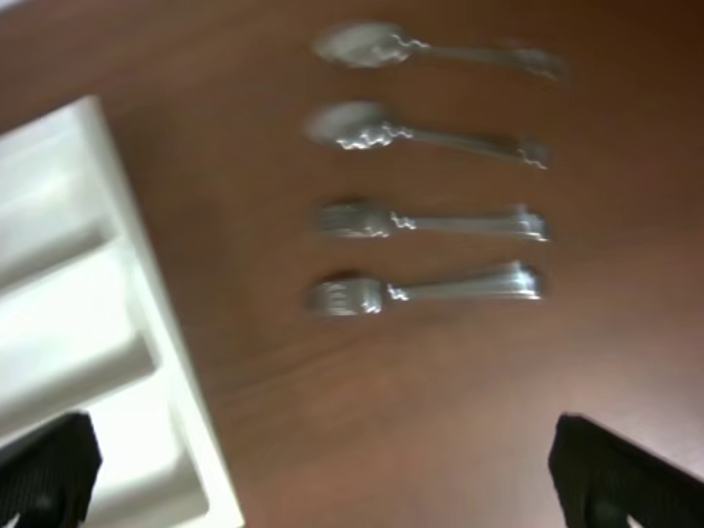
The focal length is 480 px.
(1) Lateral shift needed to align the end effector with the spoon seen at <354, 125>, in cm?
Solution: Right 2.7 centimetres.
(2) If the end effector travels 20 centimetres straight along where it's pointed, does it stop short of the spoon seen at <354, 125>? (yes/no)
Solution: Yes.
